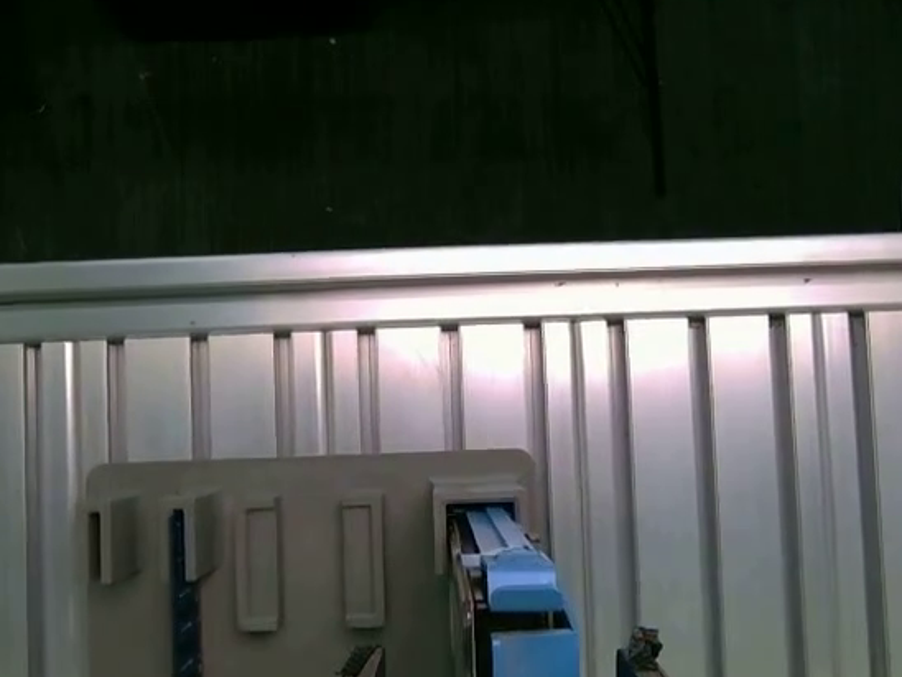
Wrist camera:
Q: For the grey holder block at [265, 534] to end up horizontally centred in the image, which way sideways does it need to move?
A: right
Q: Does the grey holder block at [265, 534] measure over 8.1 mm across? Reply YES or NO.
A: YES
